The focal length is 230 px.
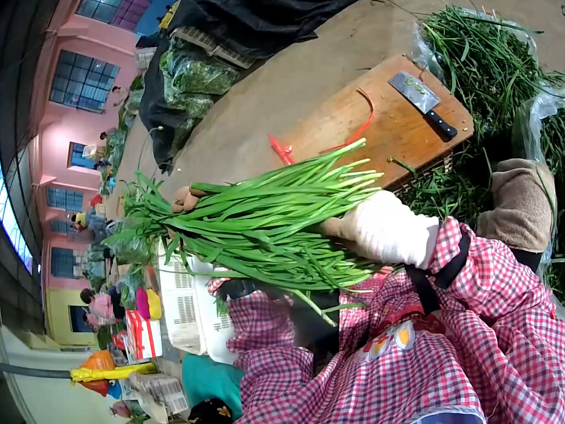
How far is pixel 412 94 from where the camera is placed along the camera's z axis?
519 mm

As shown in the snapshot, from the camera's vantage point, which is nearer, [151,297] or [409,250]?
[409,250]

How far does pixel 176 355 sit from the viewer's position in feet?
5.954

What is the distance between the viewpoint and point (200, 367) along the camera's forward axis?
849mm

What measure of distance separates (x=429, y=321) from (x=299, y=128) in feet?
2.296

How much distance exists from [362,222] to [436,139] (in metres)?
0.412

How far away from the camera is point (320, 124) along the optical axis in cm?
71.7

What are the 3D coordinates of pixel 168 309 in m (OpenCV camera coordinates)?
(-0.676, 0.567, 1.177)

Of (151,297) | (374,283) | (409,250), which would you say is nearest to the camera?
(409,250)

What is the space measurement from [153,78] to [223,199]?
204.9cm

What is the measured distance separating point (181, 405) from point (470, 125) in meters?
2.770

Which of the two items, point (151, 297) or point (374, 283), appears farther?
point (151, 297)

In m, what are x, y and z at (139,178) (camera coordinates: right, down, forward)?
(-0.256, -0.061, 0.359)

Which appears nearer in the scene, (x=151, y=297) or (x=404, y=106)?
(x=404, y=106)

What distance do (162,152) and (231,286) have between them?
216.8 cm

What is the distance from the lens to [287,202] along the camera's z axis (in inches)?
12.03

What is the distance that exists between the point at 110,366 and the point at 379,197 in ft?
9.588

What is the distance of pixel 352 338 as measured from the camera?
41.9cm

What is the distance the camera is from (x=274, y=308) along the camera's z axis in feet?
1.114

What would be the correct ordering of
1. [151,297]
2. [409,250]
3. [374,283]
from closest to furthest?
[409,250]
[374,283]
[151,297]

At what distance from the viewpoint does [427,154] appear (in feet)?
1.597

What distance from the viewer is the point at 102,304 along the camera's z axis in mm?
1947

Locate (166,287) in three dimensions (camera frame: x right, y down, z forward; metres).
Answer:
(-0.680, 0.430, 1.195)
